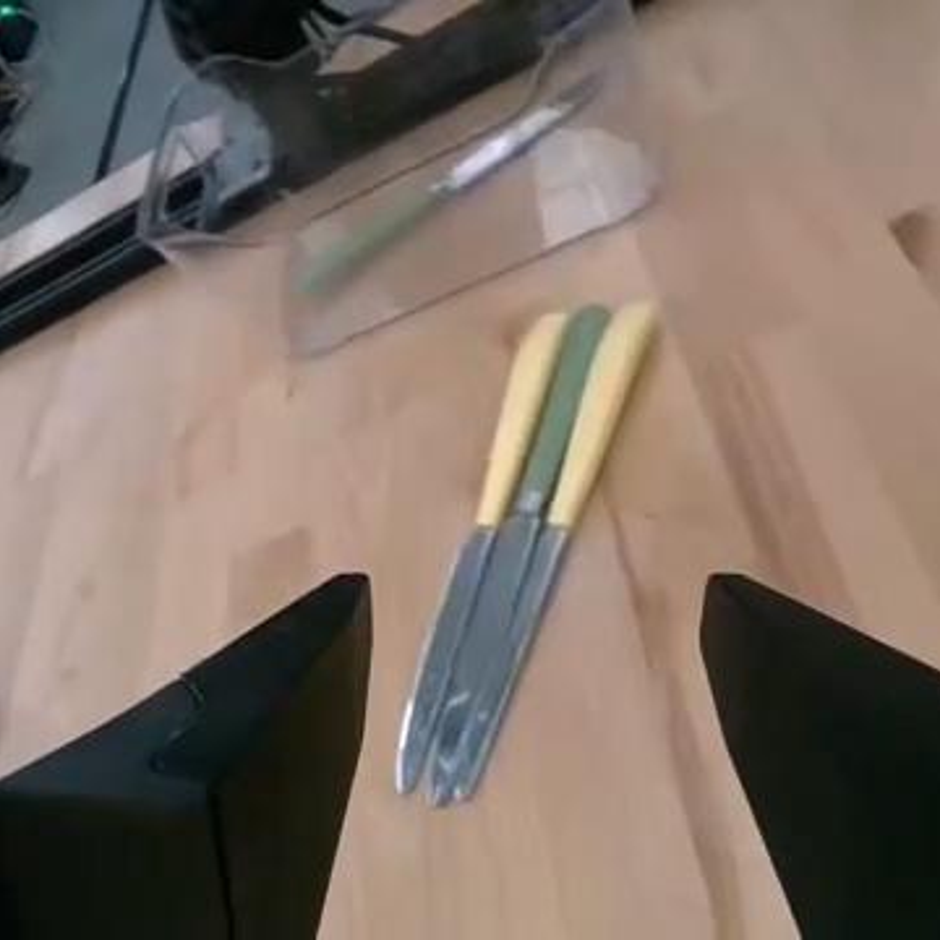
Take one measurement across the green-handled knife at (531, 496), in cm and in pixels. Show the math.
Physical size ~ 22.3 cm
Opposite edges: (432, 804), (593, 307)
Size in pixels = sqrt((593 - 432)**2 + (804 - 307)**2) = 522 px
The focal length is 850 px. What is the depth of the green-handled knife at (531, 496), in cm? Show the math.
Distance = focal length * physical size / size in pixels = 850 * 22.3 / 522 = 36.3 cm
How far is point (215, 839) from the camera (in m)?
0.056
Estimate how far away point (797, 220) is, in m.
0.371
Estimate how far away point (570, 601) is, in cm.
32.1
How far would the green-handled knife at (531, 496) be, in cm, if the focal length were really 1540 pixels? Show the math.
Distance = focal length * physical size / size in pixels = 1540 * 22.3 / 522 = 65.8 cm
